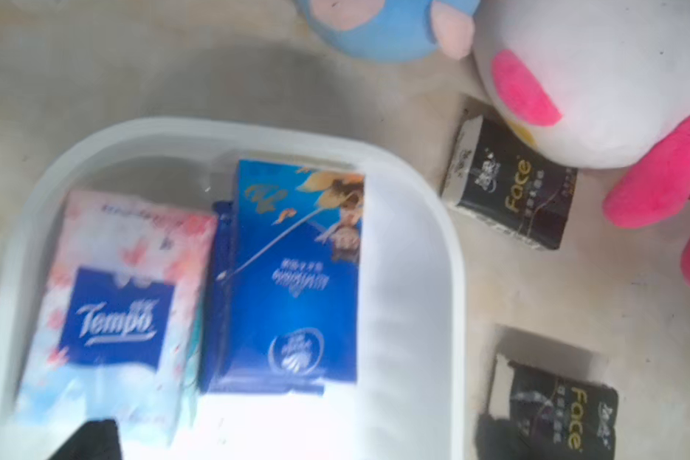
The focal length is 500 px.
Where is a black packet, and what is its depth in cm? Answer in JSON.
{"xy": [508, 187], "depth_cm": 25.3}
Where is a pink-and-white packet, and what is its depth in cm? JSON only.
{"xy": [117, 309], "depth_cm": 16.3}
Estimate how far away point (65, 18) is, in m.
0.233
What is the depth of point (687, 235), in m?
0.305
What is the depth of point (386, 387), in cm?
23.2
